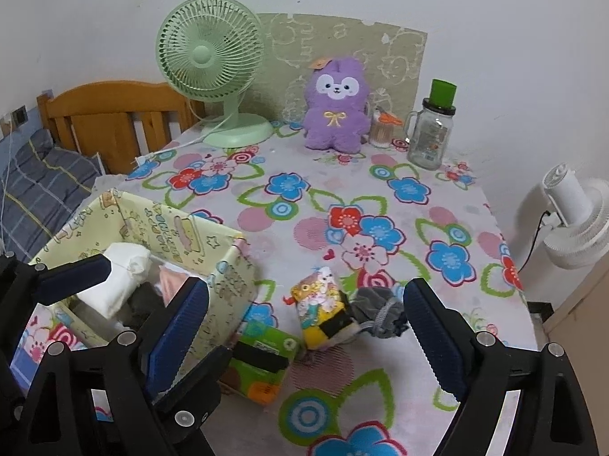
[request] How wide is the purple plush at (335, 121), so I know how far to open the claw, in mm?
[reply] 123mm
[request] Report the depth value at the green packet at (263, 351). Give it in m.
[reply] 0.22m
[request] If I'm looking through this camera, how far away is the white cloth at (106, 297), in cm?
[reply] 21cm
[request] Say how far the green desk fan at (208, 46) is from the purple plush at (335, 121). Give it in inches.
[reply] 11in
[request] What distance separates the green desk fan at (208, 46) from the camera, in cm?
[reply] 40cm
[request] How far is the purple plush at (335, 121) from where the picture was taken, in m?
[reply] 0.54m
